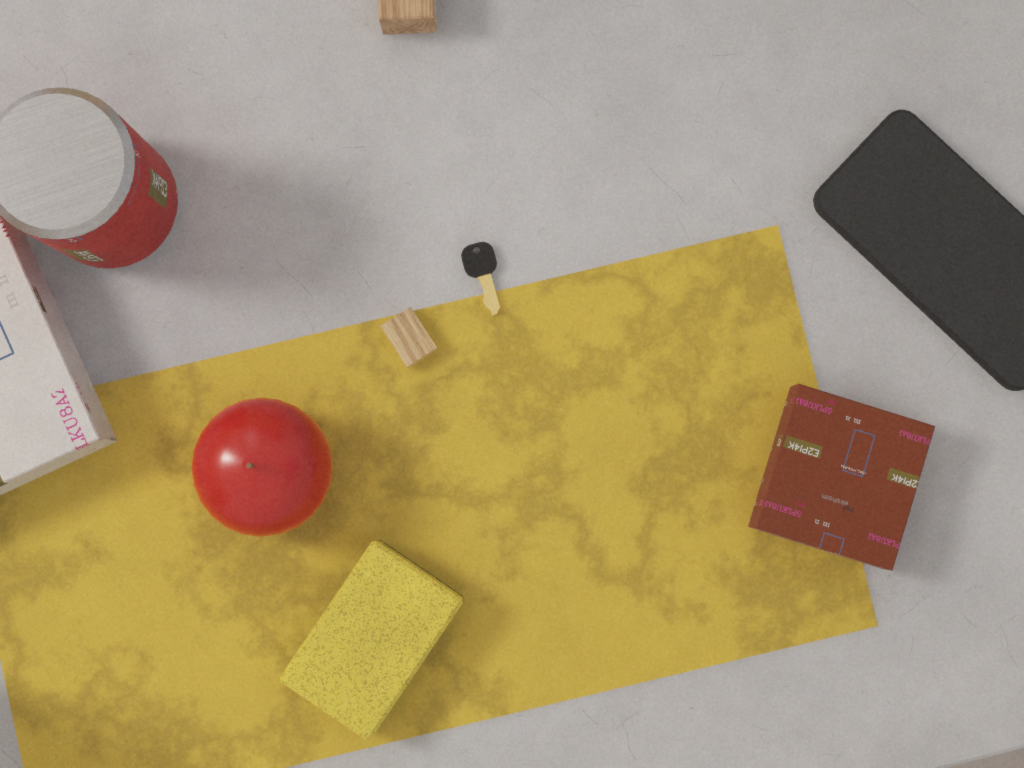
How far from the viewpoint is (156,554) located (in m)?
0.876

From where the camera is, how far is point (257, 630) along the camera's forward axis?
87.3cm

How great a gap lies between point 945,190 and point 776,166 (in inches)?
3.60

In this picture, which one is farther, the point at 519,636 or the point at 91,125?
the point at 519,636

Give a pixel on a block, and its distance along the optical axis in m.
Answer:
(409,337), 0.874 m

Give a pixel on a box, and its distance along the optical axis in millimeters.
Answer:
(841, 476), 851 millimeters

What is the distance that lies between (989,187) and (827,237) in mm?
91

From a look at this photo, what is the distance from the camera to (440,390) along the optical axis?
0.882 metres

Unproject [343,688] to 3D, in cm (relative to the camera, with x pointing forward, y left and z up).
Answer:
(84.4, 8.7, -15.8)

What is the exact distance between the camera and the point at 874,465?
0.851 metres

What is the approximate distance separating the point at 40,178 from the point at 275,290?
152mm

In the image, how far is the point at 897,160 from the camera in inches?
34.75

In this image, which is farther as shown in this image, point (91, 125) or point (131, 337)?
point (131, 337)

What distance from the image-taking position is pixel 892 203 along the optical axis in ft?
2.891

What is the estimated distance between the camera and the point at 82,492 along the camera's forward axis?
2.881ft

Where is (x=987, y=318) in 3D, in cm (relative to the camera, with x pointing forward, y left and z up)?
(87.7, -25.6, 3.5)

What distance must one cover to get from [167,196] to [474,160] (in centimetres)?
16.6

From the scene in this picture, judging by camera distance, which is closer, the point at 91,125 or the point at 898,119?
the point at 91,125

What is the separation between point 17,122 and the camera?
78.1 centimetres
